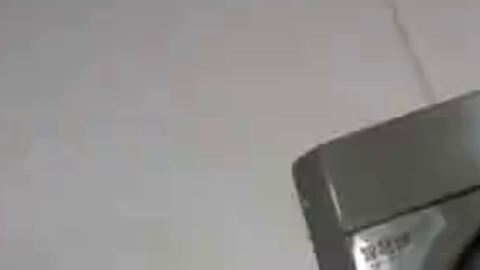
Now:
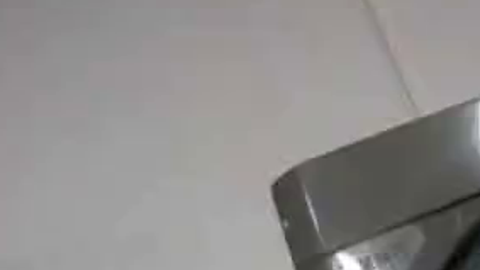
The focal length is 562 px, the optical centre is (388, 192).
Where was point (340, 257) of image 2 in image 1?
[360, 237]
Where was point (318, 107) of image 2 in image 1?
[335, 96]
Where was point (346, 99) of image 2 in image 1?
[364, 88]
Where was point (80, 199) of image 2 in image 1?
[97, 180]
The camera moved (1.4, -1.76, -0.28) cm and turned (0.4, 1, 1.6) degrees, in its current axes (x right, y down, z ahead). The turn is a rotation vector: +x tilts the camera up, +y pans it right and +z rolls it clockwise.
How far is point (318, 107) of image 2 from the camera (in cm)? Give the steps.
In image 1: (335, 96)
Lens distortion: small
With the camera's turn undone = (335, 96) rotated by (-0.4, -1, -1.6) degrees = (323, 102)
Disparity in x = 323 − 318 = 5 px, too small to triangulate
Depth ≈ 167.4 cm
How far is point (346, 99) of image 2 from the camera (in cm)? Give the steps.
In image 1: (364, 88)
Lens distortion: small
With the camera's turn undone = (364, 88) rotated by (-0.4, -1, -1.6) degrees = (351, 93)
Disparity in y = 93 − 99 = -6 px, too small to triangulate
Depth ≈ 168.4 cm
